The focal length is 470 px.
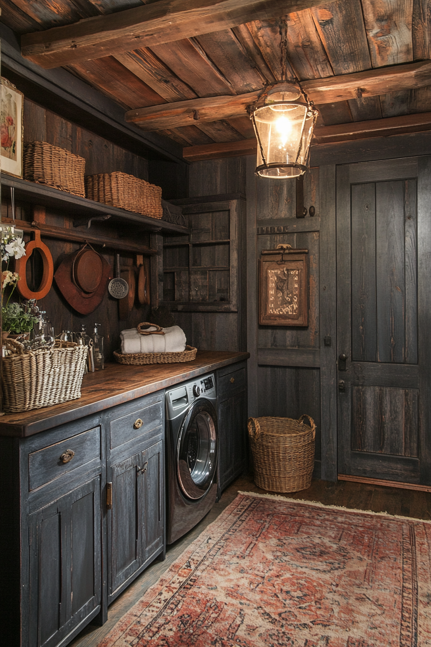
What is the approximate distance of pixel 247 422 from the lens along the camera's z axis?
369 centimetres

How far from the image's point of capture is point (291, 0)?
1.84 m

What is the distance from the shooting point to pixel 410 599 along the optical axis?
6.86ft

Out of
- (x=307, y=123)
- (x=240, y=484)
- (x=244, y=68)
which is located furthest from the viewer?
(x=240, y=484)

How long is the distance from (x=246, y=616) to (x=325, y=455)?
1.72 m

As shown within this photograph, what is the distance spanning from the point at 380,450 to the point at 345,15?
8.99ft

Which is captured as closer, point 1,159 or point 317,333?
point 1,159

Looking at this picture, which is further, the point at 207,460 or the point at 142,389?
the point at 207,460

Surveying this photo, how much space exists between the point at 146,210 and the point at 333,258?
1412mm

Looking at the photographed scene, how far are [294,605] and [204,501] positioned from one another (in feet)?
2.89

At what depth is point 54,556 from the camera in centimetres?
165

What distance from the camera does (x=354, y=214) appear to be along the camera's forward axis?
11.3 ft

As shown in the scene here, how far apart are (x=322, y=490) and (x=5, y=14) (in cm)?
329

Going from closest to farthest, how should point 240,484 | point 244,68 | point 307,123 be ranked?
1. point 307,123
2. point 244,68
3. point 240,484

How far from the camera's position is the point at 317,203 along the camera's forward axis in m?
3.53

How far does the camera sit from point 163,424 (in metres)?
2.42

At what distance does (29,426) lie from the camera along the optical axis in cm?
150

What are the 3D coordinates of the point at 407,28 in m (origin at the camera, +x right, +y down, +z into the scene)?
(0.88, -1.35, 2.15)

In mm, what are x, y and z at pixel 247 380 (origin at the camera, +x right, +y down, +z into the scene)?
(250, 448, 3721)

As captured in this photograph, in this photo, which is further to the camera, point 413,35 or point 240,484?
point 240,484

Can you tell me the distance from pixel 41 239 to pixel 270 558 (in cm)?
212

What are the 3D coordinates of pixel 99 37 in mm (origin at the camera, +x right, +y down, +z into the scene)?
(-514, -1264, 2076)

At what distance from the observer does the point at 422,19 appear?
6.85 feet
